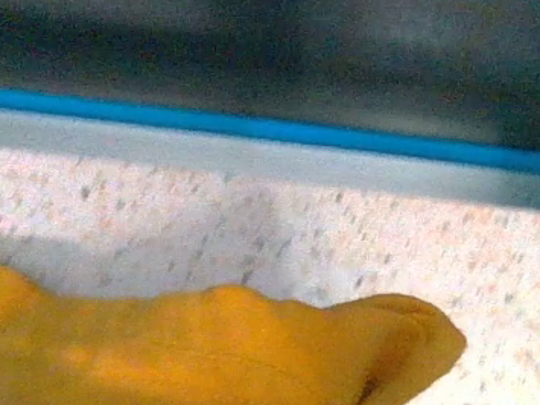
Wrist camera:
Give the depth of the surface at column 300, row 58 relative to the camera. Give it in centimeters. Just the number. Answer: 19.3
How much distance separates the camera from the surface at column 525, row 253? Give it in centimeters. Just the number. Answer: 19.5
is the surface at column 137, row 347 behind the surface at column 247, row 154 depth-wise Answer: No.
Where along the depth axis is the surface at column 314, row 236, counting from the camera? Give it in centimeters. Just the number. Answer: 19.3
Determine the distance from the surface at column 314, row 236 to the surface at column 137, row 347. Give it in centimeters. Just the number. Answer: 6.4
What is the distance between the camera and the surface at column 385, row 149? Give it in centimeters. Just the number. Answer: 21.5
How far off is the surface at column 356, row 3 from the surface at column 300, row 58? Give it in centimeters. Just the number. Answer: 3.0
